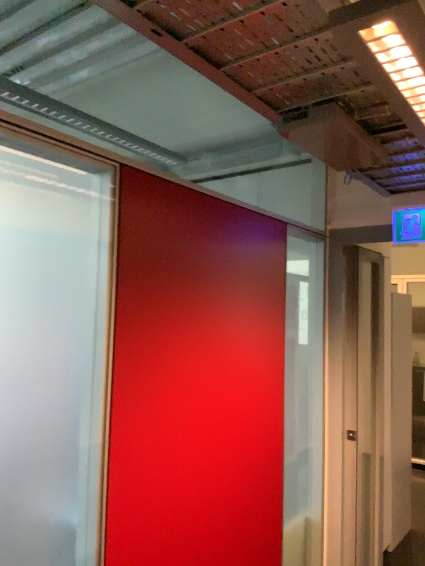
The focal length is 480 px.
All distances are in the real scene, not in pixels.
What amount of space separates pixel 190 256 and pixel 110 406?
577 mm

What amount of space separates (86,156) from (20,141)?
19 cm

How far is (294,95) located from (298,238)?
4.21 ft

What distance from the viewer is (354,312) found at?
8.79 ft

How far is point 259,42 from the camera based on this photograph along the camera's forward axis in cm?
108

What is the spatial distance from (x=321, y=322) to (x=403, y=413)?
1467 millimetres

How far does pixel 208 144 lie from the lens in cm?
360

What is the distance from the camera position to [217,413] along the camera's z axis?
69.6 inches

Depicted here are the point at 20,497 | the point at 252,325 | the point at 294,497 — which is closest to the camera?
the point at 20,497

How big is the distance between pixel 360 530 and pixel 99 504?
2.09m

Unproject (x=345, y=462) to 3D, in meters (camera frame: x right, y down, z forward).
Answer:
(0.72, 1.00, 2.56)

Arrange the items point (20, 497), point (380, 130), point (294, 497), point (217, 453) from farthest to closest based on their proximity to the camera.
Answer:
point (294, 497) > point (217, 453) > point (380, 130) > point (20, 497)

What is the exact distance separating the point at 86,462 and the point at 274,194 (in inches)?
72.3

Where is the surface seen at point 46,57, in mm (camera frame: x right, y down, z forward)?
(-1075, -1430, 3100)

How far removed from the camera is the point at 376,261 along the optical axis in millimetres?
2910

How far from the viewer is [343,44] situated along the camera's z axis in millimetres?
986

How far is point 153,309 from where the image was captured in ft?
4.92

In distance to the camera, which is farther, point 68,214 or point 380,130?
point 380,130

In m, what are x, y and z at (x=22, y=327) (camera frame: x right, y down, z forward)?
(-0.49, 0.13, 1.24)

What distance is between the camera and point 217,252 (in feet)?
5.86

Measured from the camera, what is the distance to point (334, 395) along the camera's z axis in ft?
8.48

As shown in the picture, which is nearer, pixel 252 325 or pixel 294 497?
pixel 252 325

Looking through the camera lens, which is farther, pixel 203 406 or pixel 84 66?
pixel 84 66
